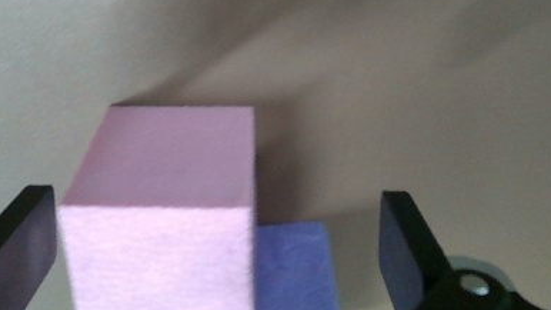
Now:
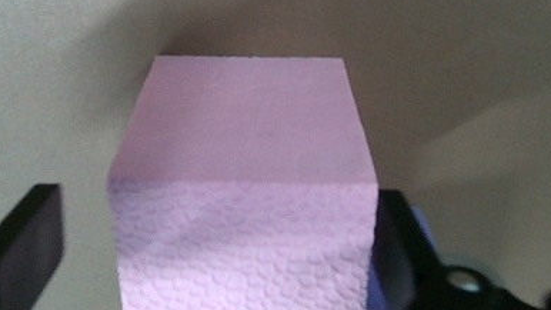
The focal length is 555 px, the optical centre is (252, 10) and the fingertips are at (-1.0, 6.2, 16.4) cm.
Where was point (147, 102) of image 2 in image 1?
[97, 145]
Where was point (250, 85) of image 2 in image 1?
[175, 131]
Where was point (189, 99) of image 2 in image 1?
[128, 142]
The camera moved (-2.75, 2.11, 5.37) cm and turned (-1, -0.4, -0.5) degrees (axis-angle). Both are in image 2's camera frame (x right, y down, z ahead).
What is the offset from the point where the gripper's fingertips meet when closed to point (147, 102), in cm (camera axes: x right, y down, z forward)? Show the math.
Match in image 1: (97, 145)
Lens distortion: small
With the camera's turn undone = (97, 145) rotated by (1, 0.4, 0.5) degrees = (101, 133)
Disparity in x = 101 − 147 = -46 px
Pixels from centre = 101 − 252 = -151 px
Depth = (focal length × move right − pixels from centre × move ahead) ÷ disparity = (555 × (-2.75) − (-151) × 5.37) ÷ (-46) = (-1526.25 − (-810.87)) ÷ (-46) = -715.38 ÷ (-46) = 15.6 cm
Right of the camera = (x − centre x) × depth ÷ focal length = (147 − 252) × 15.6 ÷ 555 = -3.0 cm
Down from the camera = (y − centre y) × depth ÷ focal length = (102 − 10) × 15.6 ÷ 555 = 2.6 cm
Offset = (right, down, depth) − fingertips = (-3.0, 2.6, 15.6) − (-1.0, 6.2, 16.4) = (-2.0, -3.6, -0.8) cm
Is that point where the fingertips would close? no
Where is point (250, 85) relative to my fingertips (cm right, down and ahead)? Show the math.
Match in image 1: (175, 131)
Lens distortion: small
With the camera's turn undone = (175, 131) rotated by (1, 0.4, 0.5) degrees = (178, 120)
Disparity in x = 178 − 250 = -72 px
Pixels from centre = 178 − 252 = -74 px
Depth = (focal length × move right − pixels from centre × move ahead) ÷ disparity = (555 × (-2.75) − (-74) × 5.37) ÷ (-72) = (-1526.25 − (-397.38)) ÷ (-72) = -1128.87 ÷ (-72) = 15.7 cm
Right of the camera = (x − centre x) × depth ÷ focal length = (250 − 252) × 15.7 ÷ 555 = -0.1 cm
Down from the camera = (y − centre y) × depth ÷ focal length = (85 − 10) × 15.7 ÷ 555 = 2.1 cm
Offset = (right, down, depth) − fingertips = (-0.1, 2.1, 15.7) − (-1.0, 6.2, 16.4) = (0.9, -4.1, -0.7) cm
Is that point where the fingertips would close? no
